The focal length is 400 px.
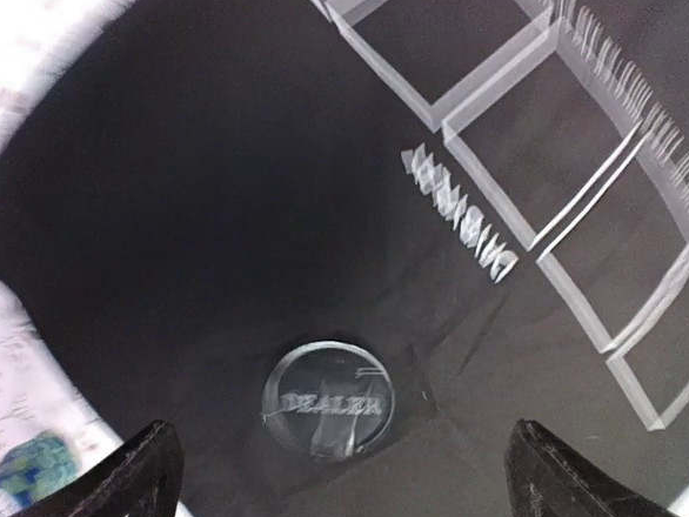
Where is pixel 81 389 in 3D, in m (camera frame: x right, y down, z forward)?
(-0.154, 0.079, 0.193)

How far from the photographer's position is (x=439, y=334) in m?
0.189

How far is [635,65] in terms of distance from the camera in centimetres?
17.7

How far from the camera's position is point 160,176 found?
0.183 m

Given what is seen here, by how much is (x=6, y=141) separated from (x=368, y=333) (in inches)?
9.20

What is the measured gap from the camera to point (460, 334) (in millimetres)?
189

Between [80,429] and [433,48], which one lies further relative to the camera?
[80,429]

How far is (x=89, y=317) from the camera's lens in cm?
18.9

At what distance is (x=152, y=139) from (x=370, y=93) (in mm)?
112

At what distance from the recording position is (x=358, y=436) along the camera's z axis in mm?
189

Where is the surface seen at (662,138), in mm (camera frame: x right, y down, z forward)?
(189, -70, 179)

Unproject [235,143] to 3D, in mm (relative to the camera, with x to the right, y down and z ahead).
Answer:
(-53, -55, 183)

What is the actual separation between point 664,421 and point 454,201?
204mm

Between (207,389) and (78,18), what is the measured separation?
0.805 ft

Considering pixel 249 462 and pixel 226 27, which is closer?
pixel 226 27

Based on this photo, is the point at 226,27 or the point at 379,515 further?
the point at 379,515

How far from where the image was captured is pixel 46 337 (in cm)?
19.0

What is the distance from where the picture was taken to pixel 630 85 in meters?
0.178

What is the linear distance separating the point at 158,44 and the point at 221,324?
148 millimetres

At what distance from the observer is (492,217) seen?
7.29 inches

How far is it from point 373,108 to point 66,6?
0.735ft
